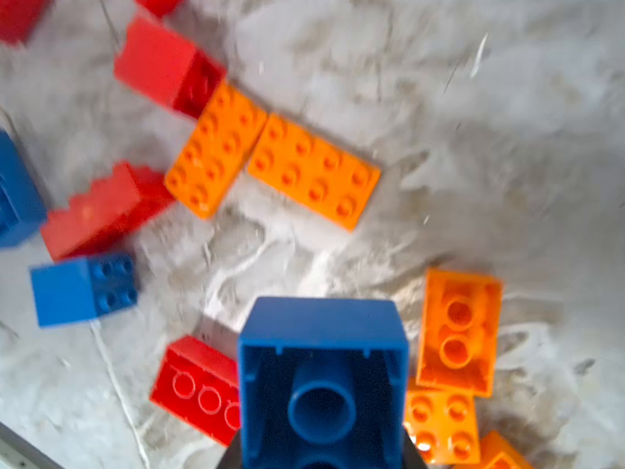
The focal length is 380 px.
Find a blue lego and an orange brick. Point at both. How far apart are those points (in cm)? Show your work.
Blue lego: pixel (301, 428), depth ≈ 7.4 cm
Orange brick: pixel (297, 161), depth ≈ 19.4 cm
Difference in the image plane ≈ 6.9 cm
Depth difference = 19.4 - 7.4 = 12.0 cm
Total distance = √(difference in the image plane² + depth difference²) = √(6.9² + 12.0²) = 13.8 cm
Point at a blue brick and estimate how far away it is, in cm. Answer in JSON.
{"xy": [82, 289], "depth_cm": 20.0}
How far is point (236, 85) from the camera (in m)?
0.210
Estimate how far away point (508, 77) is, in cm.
17.9
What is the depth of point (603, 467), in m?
0.177
